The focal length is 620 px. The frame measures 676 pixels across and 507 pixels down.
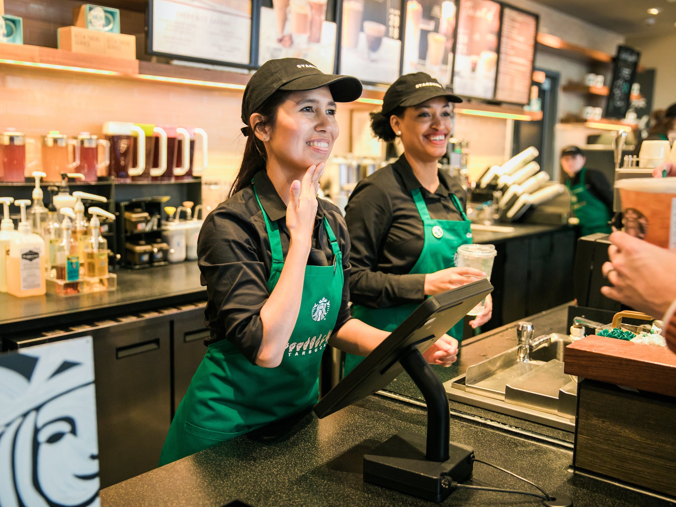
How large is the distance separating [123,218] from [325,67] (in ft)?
5.65

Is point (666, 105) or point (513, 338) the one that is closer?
point (513, 338)

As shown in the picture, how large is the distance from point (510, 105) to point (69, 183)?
175 inches

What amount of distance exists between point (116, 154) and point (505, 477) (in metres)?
2.65

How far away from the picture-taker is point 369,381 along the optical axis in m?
1.13

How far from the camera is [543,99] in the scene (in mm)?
7501

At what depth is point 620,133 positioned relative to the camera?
239 cm

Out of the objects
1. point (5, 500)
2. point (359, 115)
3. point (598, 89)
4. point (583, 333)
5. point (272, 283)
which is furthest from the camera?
point (598, 89)

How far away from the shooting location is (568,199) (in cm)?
563

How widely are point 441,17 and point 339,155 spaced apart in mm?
1435

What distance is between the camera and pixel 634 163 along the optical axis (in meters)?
2.11

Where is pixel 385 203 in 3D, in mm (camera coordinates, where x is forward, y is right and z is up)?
(2209, 167, 177)

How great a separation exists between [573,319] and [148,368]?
1.71 meters

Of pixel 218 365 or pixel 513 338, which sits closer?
pixel 218 365

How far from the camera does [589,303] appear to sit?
2.53 m

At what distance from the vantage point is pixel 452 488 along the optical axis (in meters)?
1.13

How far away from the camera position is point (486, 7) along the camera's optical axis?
18.0 feet

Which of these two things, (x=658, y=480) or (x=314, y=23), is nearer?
(x=658, y=480)

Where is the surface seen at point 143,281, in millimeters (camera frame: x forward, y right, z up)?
(2937, -909, -131)

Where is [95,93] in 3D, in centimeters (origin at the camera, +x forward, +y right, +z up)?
(333, -128, 85)

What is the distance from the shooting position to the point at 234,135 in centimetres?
406

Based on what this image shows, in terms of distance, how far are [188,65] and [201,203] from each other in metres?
0.77

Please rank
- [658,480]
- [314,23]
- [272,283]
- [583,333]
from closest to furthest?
[658,480] → [272,283] → [583,333] → [314,23]
